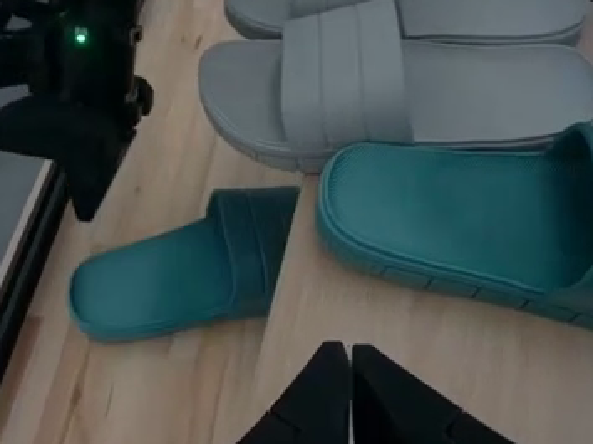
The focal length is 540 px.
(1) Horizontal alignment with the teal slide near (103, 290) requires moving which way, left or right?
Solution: Left.
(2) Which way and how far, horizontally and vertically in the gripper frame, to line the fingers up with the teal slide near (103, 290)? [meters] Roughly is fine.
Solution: 0.17 meters left / 0.11 meters down.
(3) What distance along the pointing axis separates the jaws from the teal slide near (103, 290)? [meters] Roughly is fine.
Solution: 0.32 meters.
